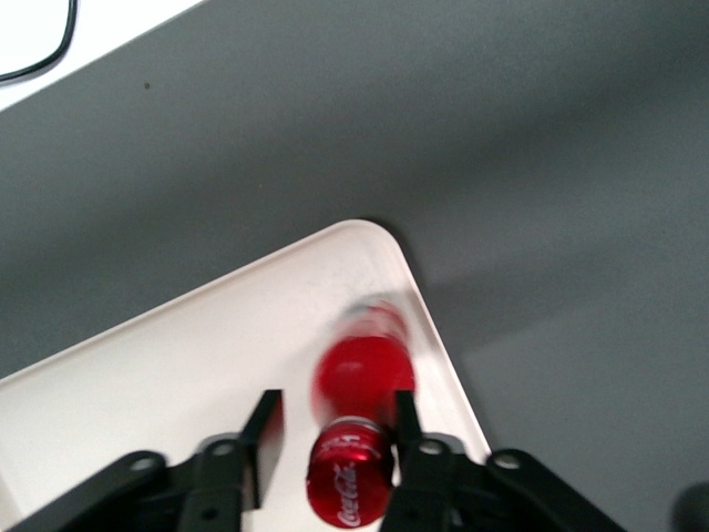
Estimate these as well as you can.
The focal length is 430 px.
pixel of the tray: <166, 388>
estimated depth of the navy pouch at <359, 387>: Not in view
